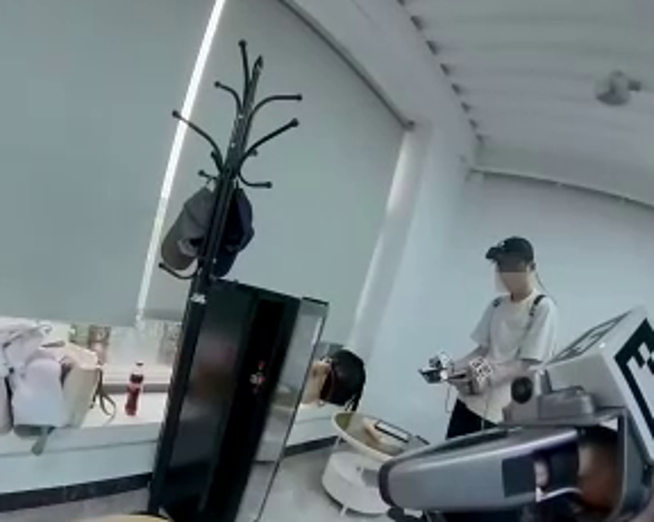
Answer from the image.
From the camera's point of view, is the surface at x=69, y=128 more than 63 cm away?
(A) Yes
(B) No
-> A
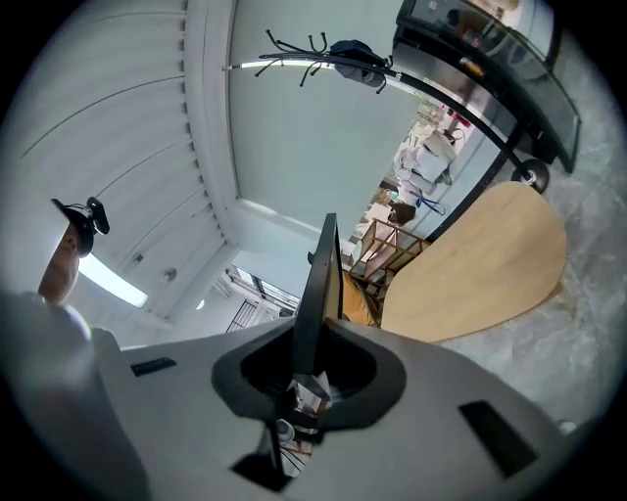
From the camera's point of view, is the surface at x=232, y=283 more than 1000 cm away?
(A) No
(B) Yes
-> A
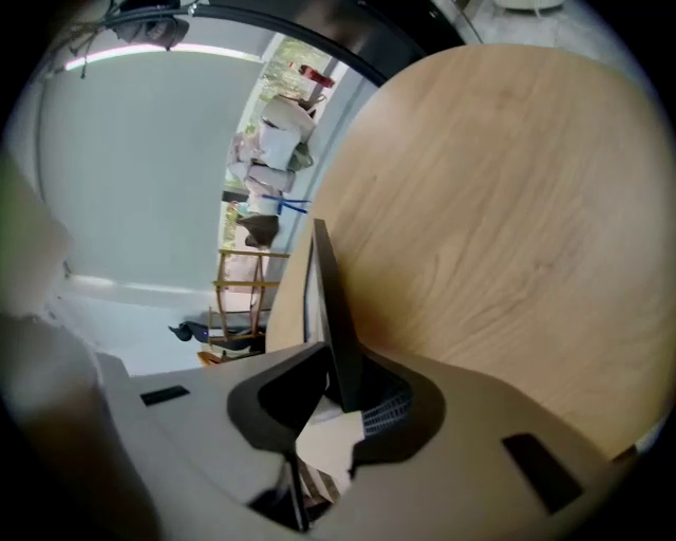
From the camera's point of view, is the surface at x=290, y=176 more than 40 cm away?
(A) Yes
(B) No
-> A
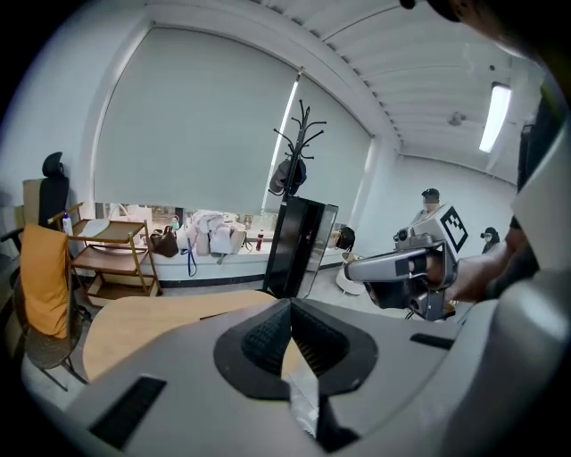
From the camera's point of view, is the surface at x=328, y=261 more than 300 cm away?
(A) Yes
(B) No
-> B
